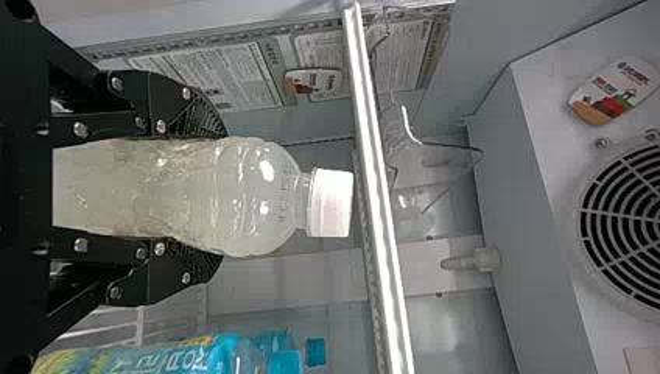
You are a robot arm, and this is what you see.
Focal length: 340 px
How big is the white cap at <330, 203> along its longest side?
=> 2.8 cm
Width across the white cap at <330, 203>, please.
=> 1.8 cm
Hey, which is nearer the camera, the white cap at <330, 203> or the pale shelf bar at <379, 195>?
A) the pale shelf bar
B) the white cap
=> B
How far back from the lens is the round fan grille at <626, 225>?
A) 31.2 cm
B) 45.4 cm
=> A
